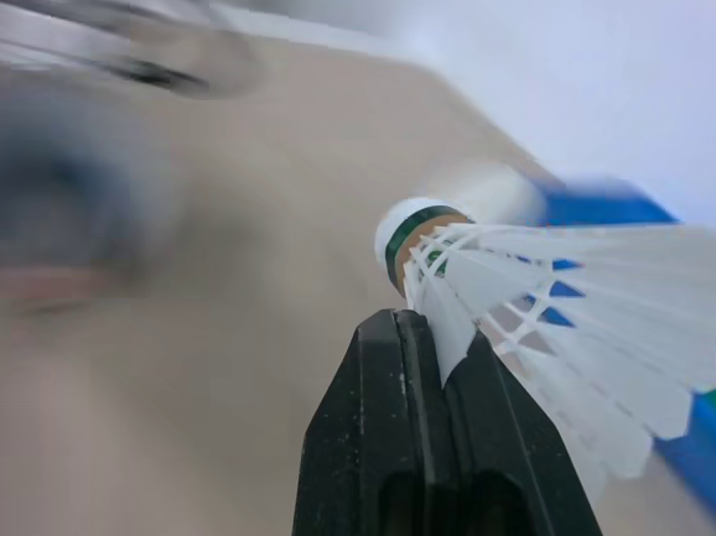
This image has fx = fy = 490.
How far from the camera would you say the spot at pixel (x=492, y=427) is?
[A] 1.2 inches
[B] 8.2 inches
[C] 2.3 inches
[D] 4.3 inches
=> [C] 2.3 inches
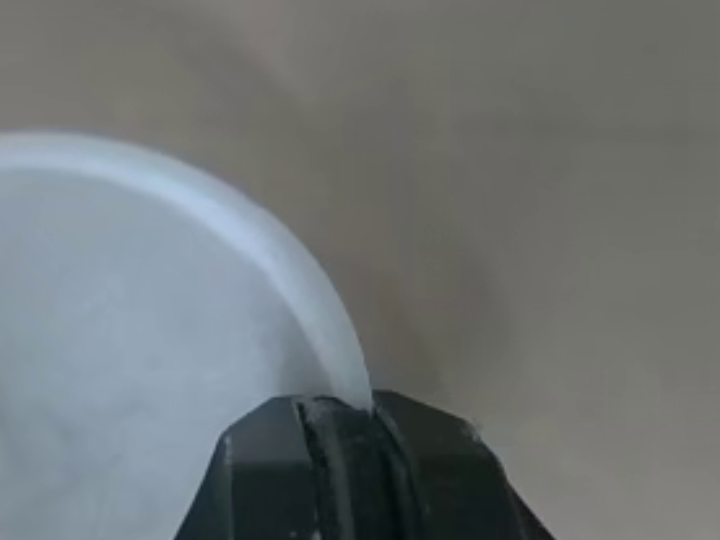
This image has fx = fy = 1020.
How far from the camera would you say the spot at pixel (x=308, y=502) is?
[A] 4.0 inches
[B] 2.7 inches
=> [B] 2.7 inches
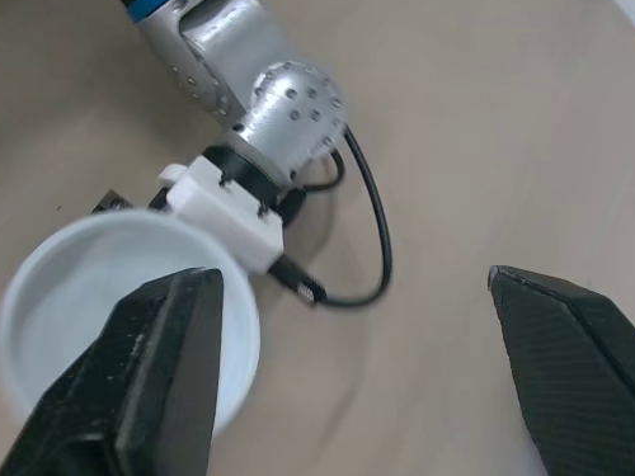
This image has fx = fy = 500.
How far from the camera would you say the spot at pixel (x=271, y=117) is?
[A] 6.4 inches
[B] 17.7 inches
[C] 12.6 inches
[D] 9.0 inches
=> [D] 9.0 inches
